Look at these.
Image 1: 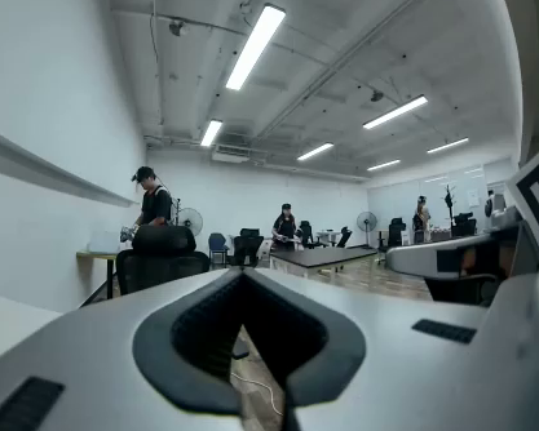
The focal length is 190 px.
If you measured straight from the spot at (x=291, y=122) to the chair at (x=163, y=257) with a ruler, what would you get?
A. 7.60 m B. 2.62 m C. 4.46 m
C.
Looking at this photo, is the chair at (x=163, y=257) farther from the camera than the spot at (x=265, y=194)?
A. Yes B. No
B.
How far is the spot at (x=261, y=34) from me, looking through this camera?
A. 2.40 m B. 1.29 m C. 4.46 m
B.
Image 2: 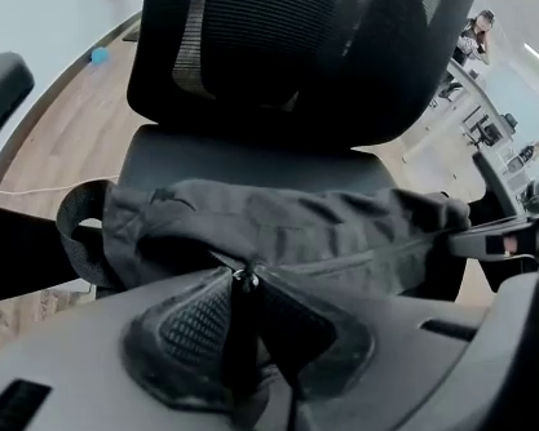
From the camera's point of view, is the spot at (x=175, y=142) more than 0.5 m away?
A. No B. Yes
A.
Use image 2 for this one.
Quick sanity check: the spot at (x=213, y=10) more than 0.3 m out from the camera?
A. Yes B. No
B.
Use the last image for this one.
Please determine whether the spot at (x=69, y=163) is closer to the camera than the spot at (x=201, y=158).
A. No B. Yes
A.
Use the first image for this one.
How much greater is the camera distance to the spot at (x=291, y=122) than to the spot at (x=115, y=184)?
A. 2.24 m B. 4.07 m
A.
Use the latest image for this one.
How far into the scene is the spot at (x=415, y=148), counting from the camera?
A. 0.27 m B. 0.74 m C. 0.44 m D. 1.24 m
D.
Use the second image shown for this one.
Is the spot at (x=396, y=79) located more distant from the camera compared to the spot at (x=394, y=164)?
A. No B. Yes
A.
